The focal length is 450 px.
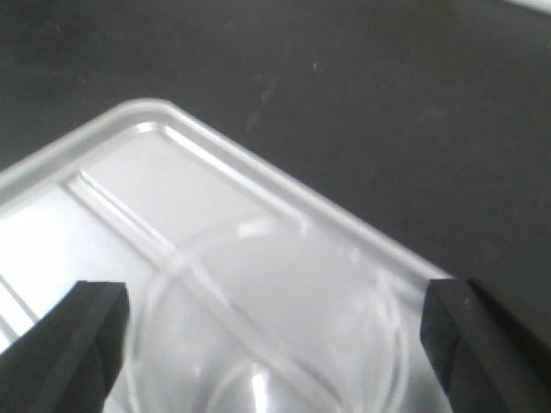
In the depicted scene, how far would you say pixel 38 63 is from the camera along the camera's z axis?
0.24 metres

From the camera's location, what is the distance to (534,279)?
0.15 m

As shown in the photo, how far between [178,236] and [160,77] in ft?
0.35

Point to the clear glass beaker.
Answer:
[270,327]

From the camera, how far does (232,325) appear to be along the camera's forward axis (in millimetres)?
138

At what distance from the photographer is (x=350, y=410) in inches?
4.82

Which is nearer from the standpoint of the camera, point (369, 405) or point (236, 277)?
point (369, 405)

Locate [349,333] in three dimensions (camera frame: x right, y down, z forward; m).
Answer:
(0.022, 0.037, 0.136)

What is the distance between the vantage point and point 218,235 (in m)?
0.16

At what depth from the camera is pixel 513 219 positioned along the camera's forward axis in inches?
6.58

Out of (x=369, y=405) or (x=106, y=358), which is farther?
(x=369, y=405)

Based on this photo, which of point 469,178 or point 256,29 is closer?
point 469,178

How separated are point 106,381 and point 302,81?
0.17 meters

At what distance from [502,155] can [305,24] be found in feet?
0.45

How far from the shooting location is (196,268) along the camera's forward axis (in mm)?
151

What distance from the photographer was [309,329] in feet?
0.45

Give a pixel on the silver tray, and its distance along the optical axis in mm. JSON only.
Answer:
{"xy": [124, 170], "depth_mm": 181}

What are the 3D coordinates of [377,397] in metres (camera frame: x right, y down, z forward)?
(0.027, 0.051, 0.124)
